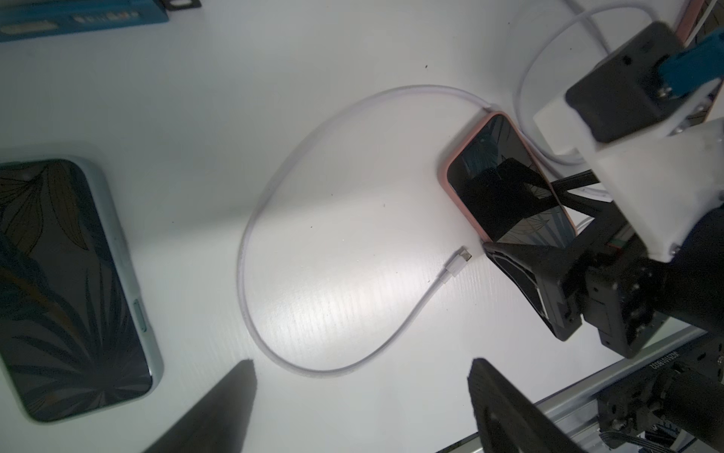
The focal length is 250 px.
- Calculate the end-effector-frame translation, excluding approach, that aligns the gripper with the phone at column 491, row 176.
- Slide 10.7 cm to the right and 2.7 cm up.
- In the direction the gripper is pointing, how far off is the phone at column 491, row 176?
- 13.9 cm.
